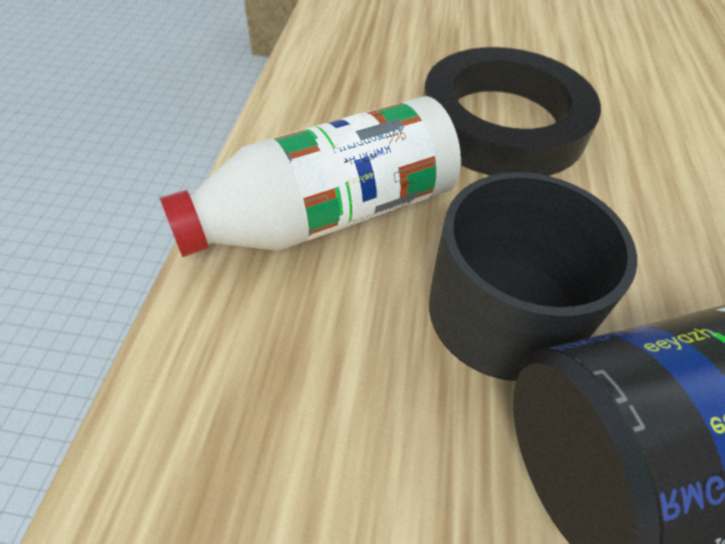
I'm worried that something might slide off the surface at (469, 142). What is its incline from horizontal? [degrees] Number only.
90
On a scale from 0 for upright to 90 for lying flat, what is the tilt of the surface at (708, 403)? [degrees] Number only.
87
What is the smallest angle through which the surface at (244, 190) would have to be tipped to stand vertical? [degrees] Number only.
51
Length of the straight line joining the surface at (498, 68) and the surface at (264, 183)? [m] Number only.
0.214
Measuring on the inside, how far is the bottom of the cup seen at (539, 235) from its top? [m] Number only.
0.054
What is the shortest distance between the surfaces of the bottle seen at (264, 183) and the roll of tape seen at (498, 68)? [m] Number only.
0.022
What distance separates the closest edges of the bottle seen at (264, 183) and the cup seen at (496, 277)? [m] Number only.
0.032
